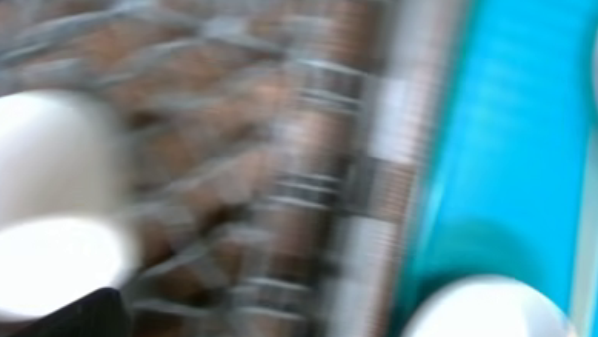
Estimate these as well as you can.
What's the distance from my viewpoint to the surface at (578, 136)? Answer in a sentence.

The surface at (578, 136) appears at a camera distance of 36.0 centimeters.

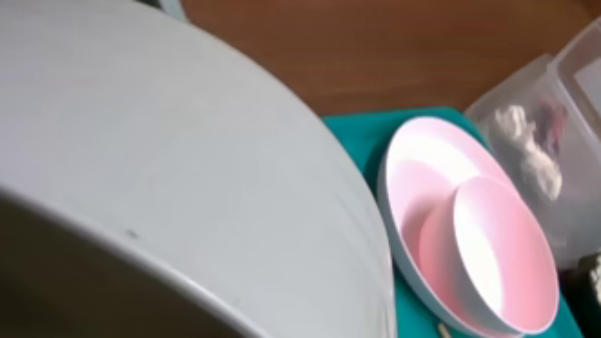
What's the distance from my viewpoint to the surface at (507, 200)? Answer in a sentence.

The surface at (507, 200) appears at a camera distance of 43.8 centimeters.

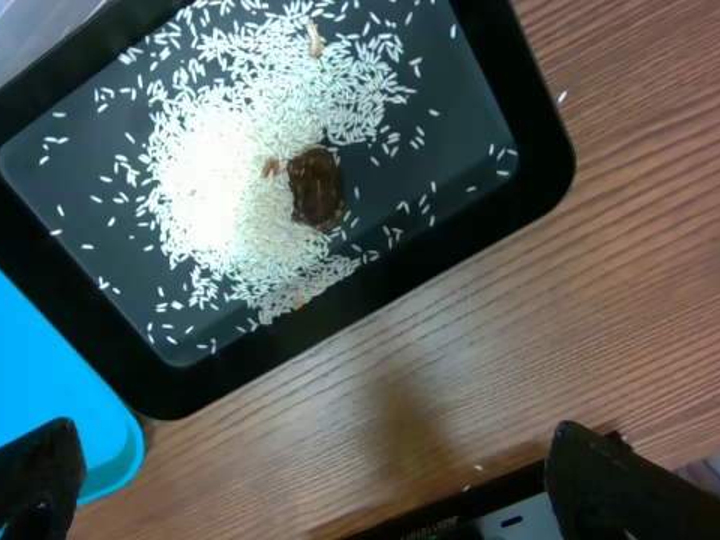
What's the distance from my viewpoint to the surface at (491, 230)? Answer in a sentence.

The surface at (491, 230) appears at a camera distance of 26.6 centimeters.

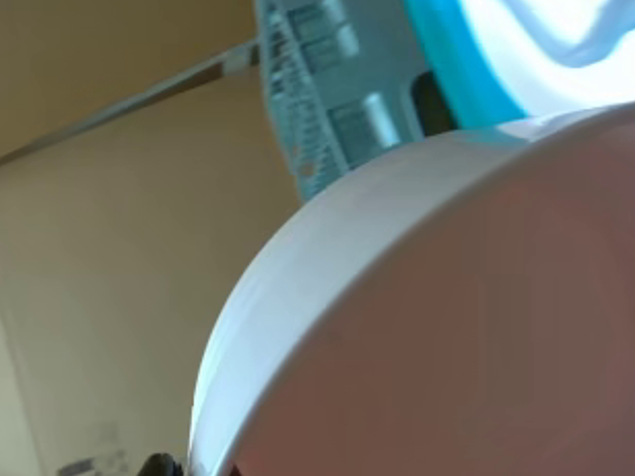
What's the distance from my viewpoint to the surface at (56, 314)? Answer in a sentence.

The surface at (56, 314) appears at a camera distance of 108.5 centimeters.

